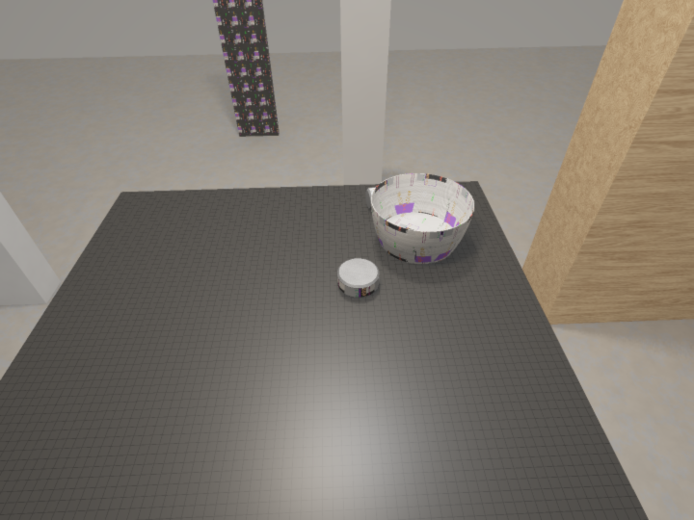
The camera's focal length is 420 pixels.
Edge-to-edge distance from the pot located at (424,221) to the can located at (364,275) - 59mm
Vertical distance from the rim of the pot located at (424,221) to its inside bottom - 98mm
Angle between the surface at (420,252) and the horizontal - 76°
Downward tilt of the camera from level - 43°
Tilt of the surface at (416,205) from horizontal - 73°
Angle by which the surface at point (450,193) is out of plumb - 7°
